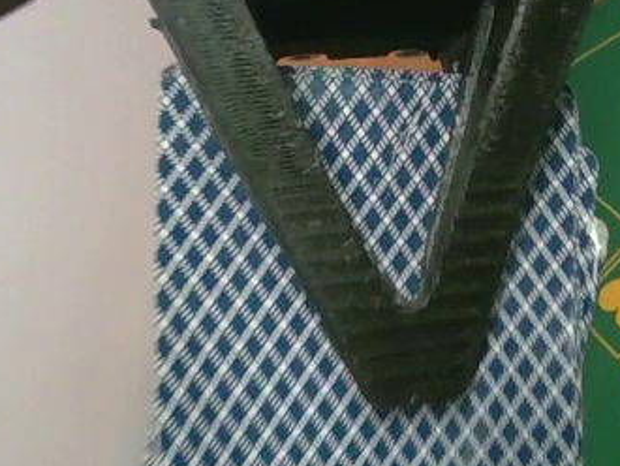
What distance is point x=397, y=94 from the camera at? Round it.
11 cm

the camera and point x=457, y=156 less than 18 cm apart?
Yes

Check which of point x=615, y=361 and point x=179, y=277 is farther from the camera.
Point x=615, y=361

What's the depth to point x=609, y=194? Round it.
41 cm

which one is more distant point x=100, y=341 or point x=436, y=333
Point x=100, y=341

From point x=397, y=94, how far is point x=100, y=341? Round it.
65 cm

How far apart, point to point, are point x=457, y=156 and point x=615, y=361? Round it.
31 cm

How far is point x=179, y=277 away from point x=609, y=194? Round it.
36 cm

